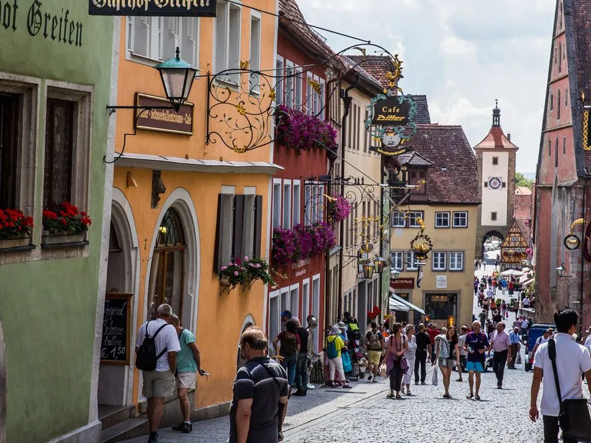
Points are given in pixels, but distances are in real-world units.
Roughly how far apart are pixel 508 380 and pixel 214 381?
52.0ft

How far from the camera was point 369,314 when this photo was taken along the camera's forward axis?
4641 cm

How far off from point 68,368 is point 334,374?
16.9 m

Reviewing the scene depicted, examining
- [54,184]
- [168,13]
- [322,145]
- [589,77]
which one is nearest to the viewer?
[168,13]

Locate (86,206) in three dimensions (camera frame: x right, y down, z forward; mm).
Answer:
(-2097, -148, 13370)

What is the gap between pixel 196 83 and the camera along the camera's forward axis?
19097 millimetres

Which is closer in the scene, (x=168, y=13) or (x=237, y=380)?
(x=237, y=380)

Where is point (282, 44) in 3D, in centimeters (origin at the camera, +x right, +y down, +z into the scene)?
(-27, -364, 2724)

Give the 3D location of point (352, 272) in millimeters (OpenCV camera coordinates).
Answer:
(1787, 1618, 41888)

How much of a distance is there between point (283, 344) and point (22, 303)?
11.6 meters

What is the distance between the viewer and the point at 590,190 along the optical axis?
56.8m

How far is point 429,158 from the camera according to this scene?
256 ft

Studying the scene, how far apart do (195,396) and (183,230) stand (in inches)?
103

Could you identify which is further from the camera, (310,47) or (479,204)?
(479,204)

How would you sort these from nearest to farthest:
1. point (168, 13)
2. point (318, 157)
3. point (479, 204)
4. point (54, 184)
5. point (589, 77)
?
point (168, 13) < point (54, 184) < point (318, 157) < point (589, 77) < point (479, 204)

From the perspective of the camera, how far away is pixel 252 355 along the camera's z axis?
8.89 meters

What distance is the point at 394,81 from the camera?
19.2 metres

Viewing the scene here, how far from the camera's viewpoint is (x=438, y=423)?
19663 millimetres

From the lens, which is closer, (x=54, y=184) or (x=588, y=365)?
(x=588, y=365)

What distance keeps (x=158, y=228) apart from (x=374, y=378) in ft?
56.0

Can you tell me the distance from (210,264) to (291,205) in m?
8.89

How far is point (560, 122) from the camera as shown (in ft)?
204

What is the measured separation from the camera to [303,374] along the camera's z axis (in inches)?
1009
